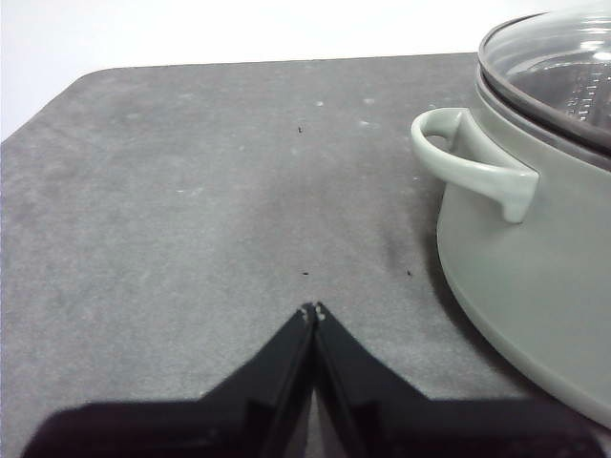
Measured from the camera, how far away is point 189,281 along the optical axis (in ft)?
1.021

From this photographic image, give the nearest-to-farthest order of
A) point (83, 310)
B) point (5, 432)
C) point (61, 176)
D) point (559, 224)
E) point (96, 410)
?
point (96, 410) → point (559, 224) → point (5, 432) → point (83, 310) → point (61, 176)

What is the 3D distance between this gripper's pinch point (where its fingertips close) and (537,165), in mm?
112

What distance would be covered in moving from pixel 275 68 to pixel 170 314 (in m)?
0.527

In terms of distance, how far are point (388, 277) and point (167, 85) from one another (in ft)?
1.666

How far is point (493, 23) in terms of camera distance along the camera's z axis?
0.717 metres

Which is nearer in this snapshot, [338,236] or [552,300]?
[552,300]

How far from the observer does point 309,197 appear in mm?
394

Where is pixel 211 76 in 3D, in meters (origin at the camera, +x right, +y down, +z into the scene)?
(-0.159, -0.240, 0.681)

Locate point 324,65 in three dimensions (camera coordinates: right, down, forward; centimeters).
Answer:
(1.8, -26.7, 70.5)

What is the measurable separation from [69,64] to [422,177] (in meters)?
0.635

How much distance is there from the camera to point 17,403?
238 mm

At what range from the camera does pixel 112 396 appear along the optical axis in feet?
0.788

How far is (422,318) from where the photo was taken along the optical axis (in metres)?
0.278

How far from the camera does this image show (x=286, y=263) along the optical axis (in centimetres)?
32.4

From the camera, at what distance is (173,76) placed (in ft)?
2.261

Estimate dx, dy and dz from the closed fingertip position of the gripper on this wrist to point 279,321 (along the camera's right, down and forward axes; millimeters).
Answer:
(-22, 32, 147)

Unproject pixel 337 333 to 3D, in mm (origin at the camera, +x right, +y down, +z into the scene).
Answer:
(6, 26, 108)

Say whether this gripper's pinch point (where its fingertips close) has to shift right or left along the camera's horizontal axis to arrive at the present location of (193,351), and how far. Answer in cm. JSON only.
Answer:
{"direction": "left", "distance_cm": 7.2}

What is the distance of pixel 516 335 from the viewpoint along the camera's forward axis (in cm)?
21.3

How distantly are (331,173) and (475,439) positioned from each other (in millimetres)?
384

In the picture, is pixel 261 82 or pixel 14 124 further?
pixel 14 124

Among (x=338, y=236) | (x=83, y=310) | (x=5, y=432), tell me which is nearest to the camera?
(x=5, y=432)

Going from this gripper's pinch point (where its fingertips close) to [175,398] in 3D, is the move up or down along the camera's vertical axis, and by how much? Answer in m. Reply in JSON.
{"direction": "down", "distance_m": 0.065}

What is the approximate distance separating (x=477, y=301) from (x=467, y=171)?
86 millimetres

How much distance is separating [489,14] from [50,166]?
678 mm

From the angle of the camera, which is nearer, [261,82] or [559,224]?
[559,224]
